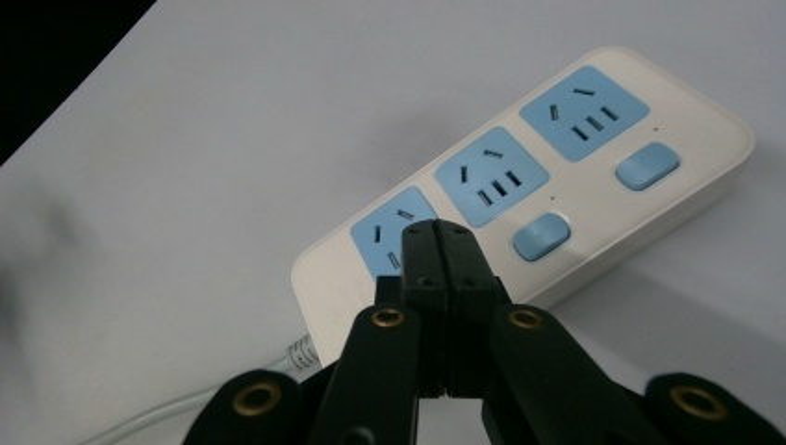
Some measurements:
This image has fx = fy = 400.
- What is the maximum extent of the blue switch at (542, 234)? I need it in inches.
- approximately 0.7 inches
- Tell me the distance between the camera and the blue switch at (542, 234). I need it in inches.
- approximately 5.3 inches
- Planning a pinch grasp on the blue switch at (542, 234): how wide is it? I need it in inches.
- approximately 0.4 inches
